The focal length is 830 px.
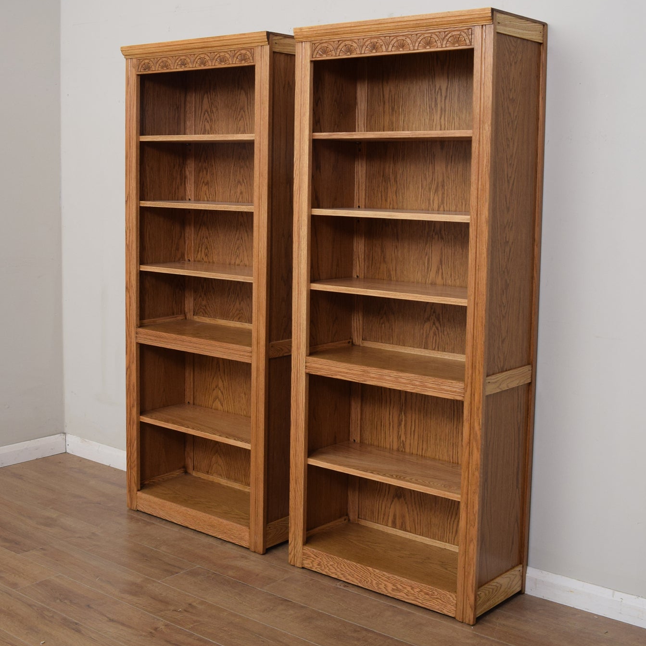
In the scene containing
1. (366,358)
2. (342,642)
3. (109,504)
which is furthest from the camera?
(109,504)

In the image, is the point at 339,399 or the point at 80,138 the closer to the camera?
the point at 339,399

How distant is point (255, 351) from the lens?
11.8 ft

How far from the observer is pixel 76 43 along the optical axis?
189 inches

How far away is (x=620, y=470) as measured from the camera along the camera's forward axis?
311 cm

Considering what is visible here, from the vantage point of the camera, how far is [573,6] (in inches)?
120

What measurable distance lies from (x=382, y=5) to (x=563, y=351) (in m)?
1.66

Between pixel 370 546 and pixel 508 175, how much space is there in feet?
5.47

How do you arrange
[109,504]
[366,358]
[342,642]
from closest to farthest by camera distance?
[342,642]
[366,358]
[109,504]

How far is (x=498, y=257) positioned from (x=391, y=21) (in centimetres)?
94

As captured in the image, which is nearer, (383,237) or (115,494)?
(383,237)

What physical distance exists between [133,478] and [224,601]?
1.12 m

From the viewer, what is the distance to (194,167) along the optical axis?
4.19 meters

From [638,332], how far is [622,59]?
976 mm

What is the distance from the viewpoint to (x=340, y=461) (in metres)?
3.47

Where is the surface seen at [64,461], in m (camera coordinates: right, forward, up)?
(-1.54, 4.91, -0.82)

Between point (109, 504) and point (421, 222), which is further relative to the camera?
point (109, 504)

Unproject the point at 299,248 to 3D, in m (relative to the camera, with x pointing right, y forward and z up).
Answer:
(-0.09, 3.38, 0.30)

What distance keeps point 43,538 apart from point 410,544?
65.1 inches

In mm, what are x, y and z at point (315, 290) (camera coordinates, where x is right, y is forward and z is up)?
(-33, 3513, 137)

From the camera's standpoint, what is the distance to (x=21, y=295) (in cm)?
483

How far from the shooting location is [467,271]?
3.35 m

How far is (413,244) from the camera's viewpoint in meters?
3.52
